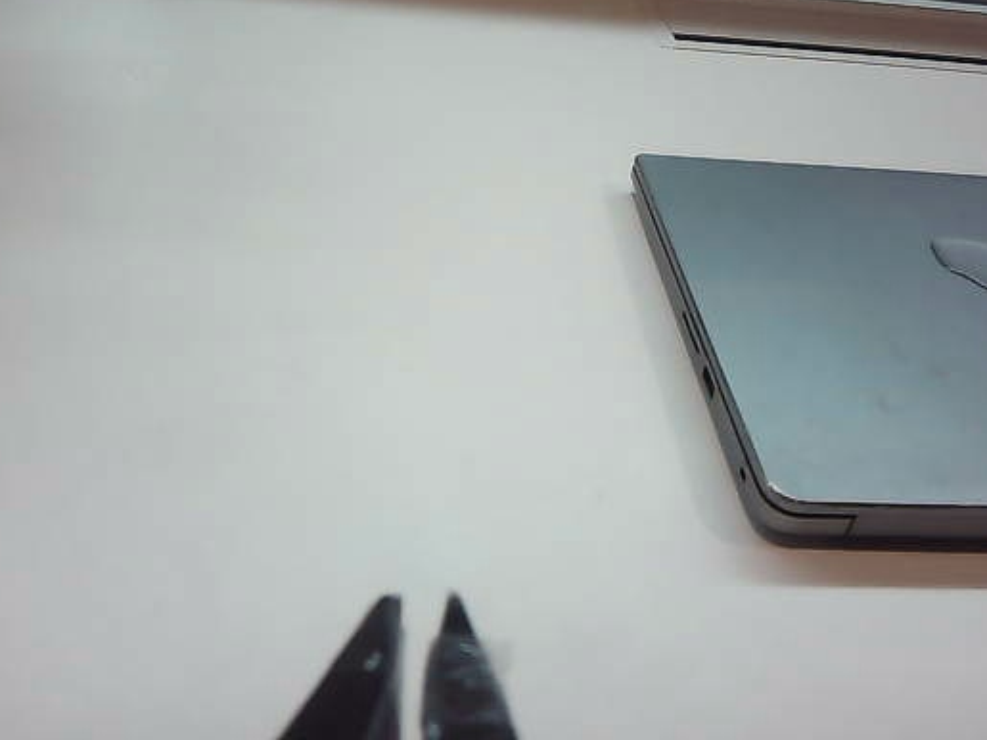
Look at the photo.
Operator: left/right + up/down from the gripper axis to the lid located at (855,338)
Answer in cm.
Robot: 13.8 centimeters right; 9.8 centimeters down
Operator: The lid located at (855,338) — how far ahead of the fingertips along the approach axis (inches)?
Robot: about 8.4 inches
